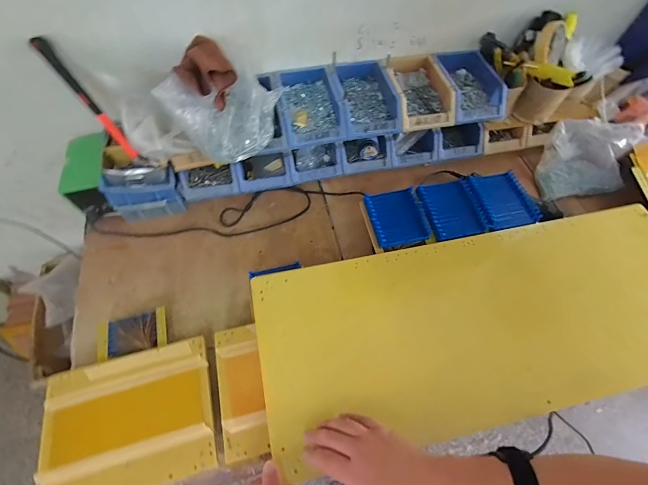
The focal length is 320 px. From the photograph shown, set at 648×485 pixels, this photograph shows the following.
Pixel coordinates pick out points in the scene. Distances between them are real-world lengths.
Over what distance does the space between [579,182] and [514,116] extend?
229 mm

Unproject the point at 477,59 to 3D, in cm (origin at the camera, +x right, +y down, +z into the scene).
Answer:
(36.3, -43.3, 76.6)

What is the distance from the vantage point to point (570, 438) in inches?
50.19

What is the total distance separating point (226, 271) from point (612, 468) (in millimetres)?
620

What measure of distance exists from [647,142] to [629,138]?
90 mm

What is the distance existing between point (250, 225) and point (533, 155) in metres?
0.762

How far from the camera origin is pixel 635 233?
25.12 inches

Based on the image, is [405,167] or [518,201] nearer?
[518,201]

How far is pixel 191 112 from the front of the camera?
0.557m

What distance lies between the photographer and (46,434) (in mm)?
485

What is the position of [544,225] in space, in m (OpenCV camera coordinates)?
(0.436, -0.033, 0.641)

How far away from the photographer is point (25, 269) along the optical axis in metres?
1.179

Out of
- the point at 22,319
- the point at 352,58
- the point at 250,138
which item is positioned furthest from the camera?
the point at 22,319

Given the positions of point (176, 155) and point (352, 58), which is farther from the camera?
point (352, 58)

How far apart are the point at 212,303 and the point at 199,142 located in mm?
307

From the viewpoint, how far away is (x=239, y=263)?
2.261ft

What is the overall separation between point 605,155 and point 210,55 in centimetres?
90.3

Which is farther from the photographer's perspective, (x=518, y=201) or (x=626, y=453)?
(x=626, y=453)

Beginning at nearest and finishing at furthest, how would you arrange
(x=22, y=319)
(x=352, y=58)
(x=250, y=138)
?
(x=250, y=138) < (x=352, y=58) < (x=22, y=319)

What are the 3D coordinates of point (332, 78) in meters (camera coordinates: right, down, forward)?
(0.019, -0.357, 0.703)

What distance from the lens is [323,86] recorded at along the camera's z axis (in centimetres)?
73.8

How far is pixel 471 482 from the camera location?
0.323 m

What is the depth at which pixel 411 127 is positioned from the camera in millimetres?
710
